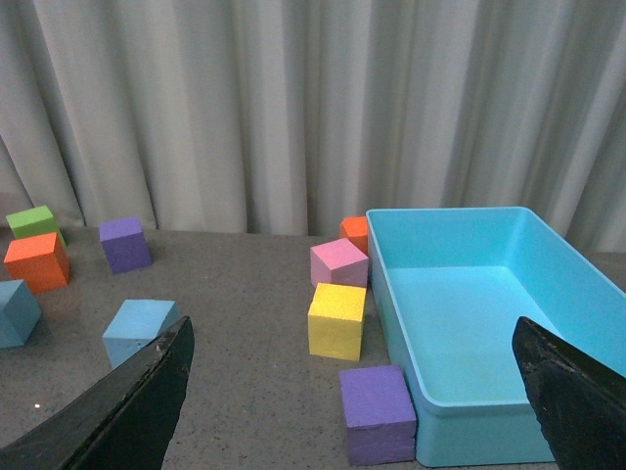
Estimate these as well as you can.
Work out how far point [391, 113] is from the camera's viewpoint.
64.2 cm.
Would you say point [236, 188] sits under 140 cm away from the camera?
Yes.
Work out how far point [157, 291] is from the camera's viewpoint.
56.2 cm.
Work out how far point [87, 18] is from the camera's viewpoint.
53.2 cm.
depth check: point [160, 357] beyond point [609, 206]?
No.
